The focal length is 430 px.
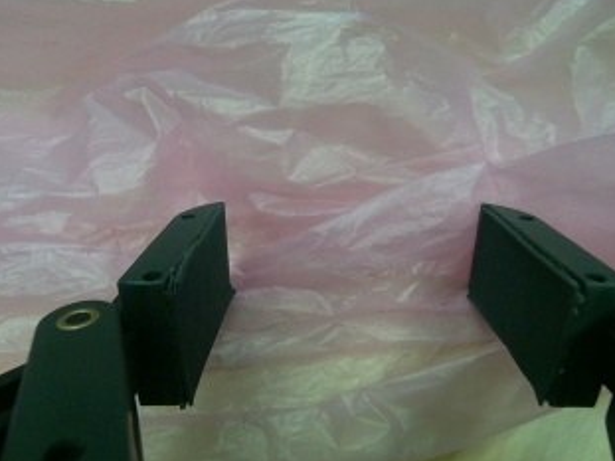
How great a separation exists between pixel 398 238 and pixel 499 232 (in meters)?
0.030

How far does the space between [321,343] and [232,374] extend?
0.082ft

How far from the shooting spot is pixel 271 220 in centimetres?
13.4

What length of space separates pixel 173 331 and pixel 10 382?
0.024 metres

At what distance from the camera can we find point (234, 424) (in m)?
0.106

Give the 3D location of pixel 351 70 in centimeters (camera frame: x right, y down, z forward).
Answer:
(1.5, -5.4, 14.4)

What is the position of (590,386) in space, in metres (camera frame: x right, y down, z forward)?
(0.051, 0.028, 0.075)

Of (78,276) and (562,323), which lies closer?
(562,323)

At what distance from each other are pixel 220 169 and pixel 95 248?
44 mm

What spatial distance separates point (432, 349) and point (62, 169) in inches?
4.90

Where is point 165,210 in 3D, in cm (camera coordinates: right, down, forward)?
(-4.5, -0.6, 13.6)

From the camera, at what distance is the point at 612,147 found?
0.129 meters

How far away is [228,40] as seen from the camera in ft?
0.492

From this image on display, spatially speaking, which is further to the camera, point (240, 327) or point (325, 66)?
point (325, 66)

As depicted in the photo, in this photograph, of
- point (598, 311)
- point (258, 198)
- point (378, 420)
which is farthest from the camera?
point (258, 198)

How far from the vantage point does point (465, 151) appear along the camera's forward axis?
137 mm

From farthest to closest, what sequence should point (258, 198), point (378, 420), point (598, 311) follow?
point (258, 198) > point (378, 420) > point (598, 311)

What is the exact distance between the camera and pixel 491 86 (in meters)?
0.147

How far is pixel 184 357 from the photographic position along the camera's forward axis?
7.9cm

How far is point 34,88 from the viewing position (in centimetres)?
15.7

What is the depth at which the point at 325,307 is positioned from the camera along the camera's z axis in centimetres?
12.1

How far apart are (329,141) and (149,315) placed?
0.087m

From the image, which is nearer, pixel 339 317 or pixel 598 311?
pixel 598 311
